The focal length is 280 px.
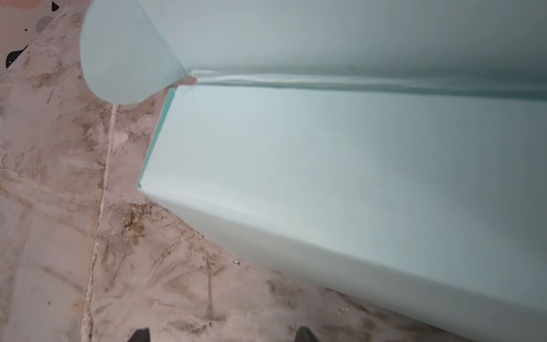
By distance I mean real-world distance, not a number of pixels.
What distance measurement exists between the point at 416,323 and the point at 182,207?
12.9 cm

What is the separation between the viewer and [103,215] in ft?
0.674

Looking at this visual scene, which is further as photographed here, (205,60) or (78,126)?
(78,126)

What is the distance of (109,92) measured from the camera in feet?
0.300

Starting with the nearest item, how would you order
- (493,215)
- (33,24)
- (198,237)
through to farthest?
(493,215)
(198,237)
(33,24)

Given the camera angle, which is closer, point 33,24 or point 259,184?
point 259,184

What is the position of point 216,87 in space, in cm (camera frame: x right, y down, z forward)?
(-1.9, -2.6, 9.2)

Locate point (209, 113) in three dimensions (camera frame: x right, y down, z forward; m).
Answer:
(-0.021, -0.017, 0.090)

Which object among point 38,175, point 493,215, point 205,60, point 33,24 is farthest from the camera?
point 33,24

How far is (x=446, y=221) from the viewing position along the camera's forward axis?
69 millimetres

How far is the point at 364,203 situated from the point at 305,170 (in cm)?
1.6

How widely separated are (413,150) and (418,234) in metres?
0.019

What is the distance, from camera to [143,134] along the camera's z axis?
0.230 metres

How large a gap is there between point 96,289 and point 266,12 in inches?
8.07

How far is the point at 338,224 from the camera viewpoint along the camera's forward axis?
0.241ft

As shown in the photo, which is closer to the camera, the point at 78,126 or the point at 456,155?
the point at 456,155

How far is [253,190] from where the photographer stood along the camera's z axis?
8.0cm

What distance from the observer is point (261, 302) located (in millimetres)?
163

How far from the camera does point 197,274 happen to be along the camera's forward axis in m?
0.175

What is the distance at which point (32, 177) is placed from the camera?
0.238 meters

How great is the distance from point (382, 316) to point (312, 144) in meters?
0.113

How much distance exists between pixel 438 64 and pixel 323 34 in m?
0.027

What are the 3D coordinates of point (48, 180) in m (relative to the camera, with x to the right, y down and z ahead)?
(-0.214, 0.008, 0.232)
